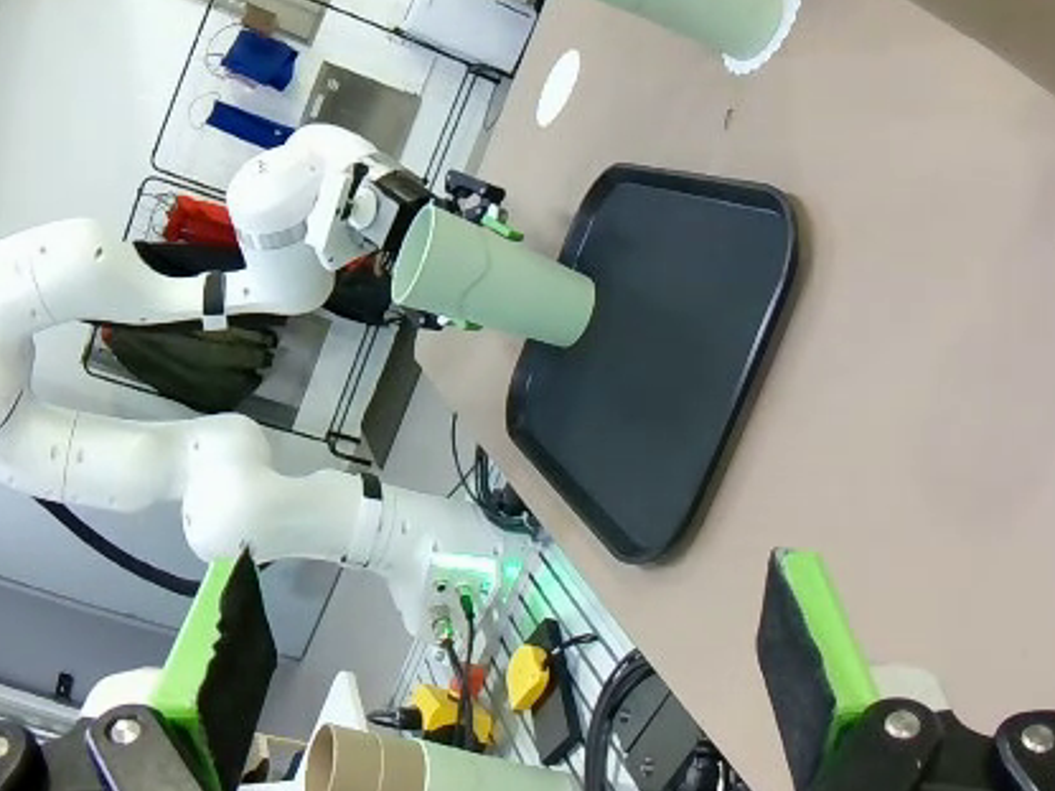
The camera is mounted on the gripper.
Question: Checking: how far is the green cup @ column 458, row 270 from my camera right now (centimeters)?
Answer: 72.2 centimeters, roughly.

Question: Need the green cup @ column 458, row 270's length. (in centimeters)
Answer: Roughly 16.7 centimeters.

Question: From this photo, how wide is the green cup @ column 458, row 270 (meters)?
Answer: 0.072 meters

